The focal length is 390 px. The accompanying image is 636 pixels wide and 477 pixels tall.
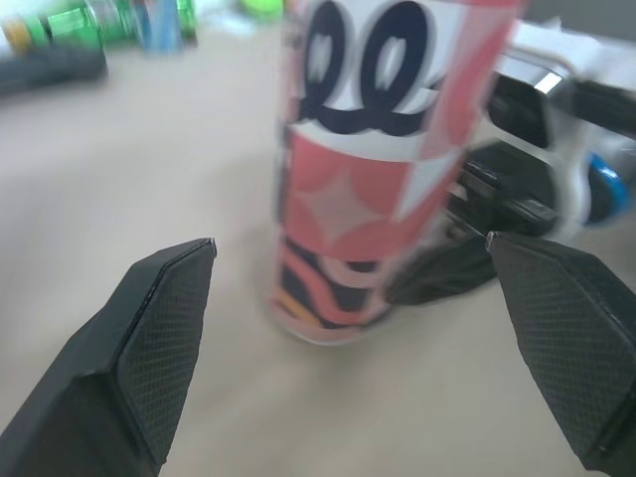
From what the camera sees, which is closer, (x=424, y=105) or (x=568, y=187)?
(x=424, y=105)

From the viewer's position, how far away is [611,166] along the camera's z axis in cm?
20.8

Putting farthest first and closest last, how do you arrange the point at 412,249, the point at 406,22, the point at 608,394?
the point at 412,249, the point at 406,22, the point at 608,394

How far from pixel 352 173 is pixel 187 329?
0.074m

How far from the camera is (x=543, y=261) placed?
79 millimetres

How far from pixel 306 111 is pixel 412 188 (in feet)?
0.144

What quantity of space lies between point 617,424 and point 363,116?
93 mm

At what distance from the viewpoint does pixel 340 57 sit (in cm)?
11.1

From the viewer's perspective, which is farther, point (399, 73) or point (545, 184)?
point (545, 184)

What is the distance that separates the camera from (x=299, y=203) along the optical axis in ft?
0.489

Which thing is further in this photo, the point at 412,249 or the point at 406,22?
the point at 412,249

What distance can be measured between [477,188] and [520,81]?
0.051m

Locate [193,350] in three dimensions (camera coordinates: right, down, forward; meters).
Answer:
(-0.027, 0.024, 0.083)

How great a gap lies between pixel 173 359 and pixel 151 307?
1.3 cm

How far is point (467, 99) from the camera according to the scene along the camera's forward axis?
0.117 metres

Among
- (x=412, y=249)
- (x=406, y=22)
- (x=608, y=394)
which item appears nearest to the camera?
(x=608, y=394)

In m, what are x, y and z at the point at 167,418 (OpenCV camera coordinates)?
(-0.027, 0.032, 0.069)

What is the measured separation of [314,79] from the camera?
11.9 cm

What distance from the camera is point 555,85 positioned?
0.485 ft

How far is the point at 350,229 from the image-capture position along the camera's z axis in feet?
0.480

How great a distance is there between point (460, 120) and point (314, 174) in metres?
0.050

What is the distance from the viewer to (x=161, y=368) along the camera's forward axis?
0.068 m

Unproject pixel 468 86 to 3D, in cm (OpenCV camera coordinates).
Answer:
(4.4, -4.4, 11.4)
